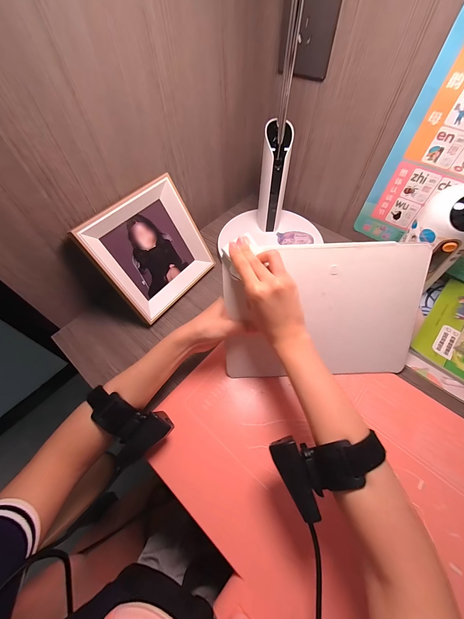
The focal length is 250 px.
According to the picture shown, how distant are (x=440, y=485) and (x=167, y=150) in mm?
599

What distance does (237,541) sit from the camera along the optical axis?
0.911 feet

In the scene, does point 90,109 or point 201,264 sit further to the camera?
point 201,264

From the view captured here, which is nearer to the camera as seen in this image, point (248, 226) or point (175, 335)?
point (175, 335)

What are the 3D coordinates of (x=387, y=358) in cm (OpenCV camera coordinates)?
(23.2, 7.4, 36.9)

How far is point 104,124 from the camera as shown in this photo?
12.68 inches

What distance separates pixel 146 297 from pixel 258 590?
15.63 inches

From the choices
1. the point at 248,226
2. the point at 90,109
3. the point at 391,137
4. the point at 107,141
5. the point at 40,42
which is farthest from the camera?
the point at 248,226

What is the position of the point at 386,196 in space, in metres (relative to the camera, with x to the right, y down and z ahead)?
(0.272, -0.199, 0.441)

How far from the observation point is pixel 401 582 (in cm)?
16.8

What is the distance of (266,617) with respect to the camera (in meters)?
0.243

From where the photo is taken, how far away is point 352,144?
431 millimetres

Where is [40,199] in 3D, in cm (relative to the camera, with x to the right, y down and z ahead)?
(-23.9, -13.7, 30.9)

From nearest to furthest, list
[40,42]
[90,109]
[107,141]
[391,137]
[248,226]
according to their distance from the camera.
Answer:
[40,42] → [90,109] → [107,141] → [391,137] → [248,226]

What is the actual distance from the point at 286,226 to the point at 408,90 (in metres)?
0.263

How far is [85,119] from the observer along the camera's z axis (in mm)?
304

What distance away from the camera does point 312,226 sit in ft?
1.785

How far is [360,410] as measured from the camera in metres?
0.349

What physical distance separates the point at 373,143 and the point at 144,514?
78.0 cm

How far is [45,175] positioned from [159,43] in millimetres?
223

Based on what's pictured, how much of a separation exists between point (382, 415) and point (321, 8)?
1.868 ft

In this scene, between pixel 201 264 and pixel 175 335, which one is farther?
pixel 201 264

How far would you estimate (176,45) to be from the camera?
337 millimetres
